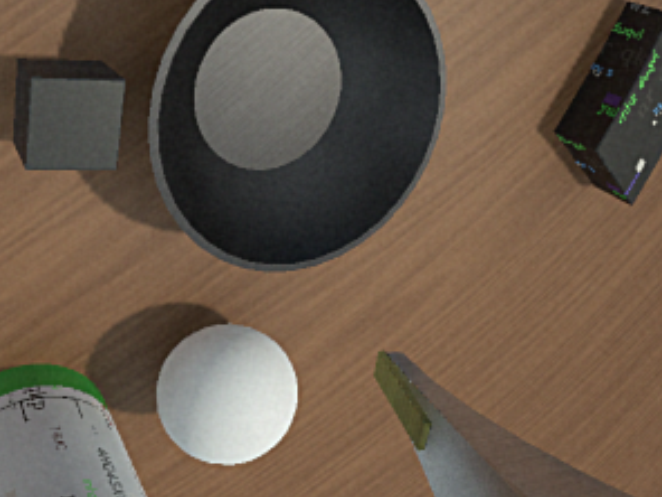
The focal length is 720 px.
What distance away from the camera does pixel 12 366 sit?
25.9cm

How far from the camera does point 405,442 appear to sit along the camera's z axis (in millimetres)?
417

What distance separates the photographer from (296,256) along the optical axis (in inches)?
10.44

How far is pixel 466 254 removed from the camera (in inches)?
14.49

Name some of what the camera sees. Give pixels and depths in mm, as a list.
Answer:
- cube [68,115]: 200 mm
- ball [227,395]: 257 mm
- bowl [296,106]: 271 mm
- box [629,101]: 344 mm

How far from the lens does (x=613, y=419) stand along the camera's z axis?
57.3 cm

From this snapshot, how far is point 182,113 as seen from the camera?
241 mm

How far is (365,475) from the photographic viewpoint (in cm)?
41.3

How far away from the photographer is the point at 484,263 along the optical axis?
1.245 ft
